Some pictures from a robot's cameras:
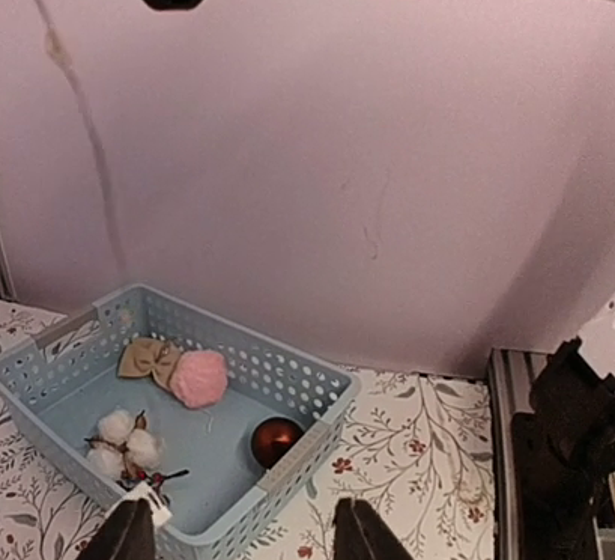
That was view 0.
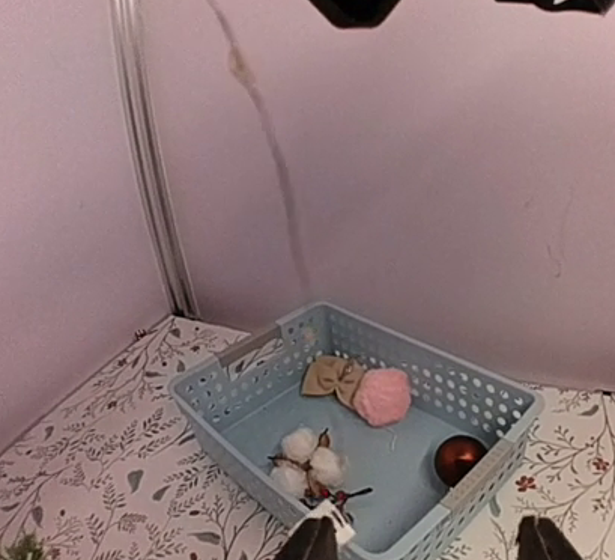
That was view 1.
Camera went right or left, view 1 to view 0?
right

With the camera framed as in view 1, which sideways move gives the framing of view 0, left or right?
right

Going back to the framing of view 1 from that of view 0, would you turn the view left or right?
left

